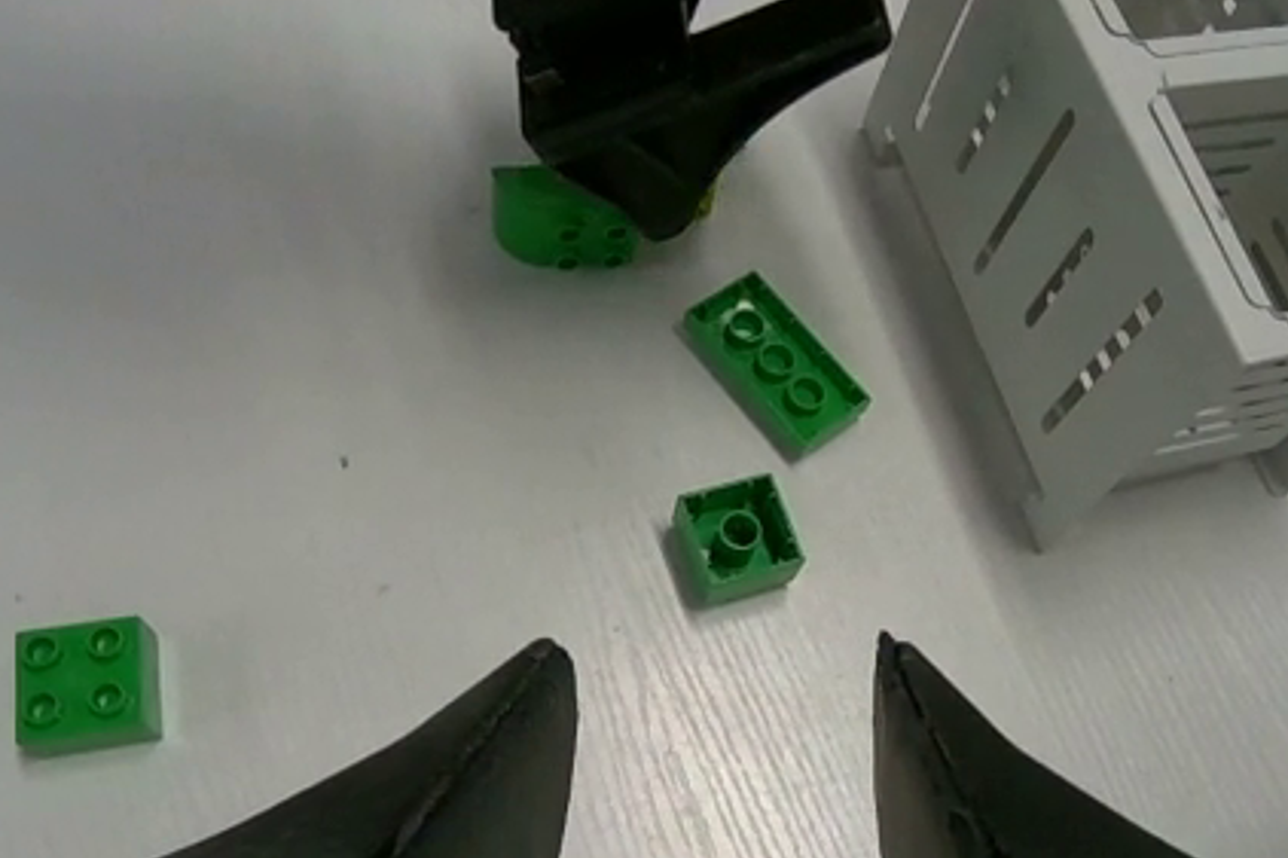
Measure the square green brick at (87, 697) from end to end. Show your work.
True size ~ 3.4 cm
Edges: (83, 625), (90, 750)
Size in pixels = sqrt((90 - 83)**2 + (750 - 625)**2) = 125 px
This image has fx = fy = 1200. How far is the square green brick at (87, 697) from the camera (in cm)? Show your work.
Depth = focal length * true size / size in pixels = 1200 * 3.4 / 125 = 32.6 cm
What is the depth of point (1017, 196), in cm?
37.9
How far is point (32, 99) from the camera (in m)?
0.409
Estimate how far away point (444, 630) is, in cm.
36.4
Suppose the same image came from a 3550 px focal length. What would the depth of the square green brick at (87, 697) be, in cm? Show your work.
Depth = focal length * true size / size in pixels = 3550 * 3.4 / 125 = 96.6 cm
